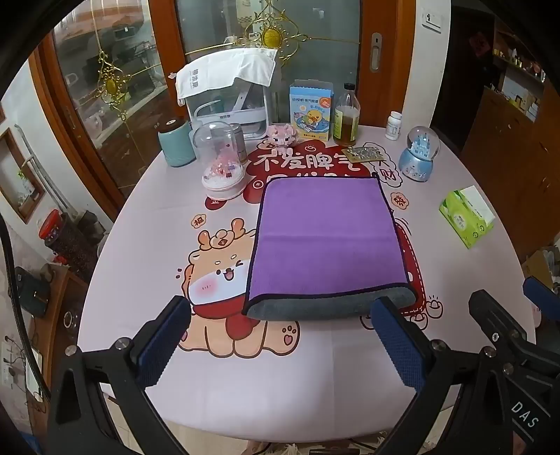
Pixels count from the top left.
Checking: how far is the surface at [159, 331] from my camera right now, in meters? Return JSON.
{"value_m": 0.077}

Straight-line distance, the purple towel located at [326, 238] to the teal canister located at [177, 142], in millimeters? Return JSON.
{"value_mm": 483}

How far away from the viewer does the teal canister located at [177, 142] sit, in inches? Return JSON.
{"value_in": 20.7}

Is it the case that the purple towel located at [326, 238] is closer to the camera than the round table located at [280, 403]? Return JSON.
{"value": false}

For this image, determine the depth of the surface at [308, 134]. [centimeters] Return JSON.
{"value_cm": 62.0}

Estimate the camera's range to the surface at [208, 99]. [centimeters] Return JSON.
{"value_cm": 52.7}

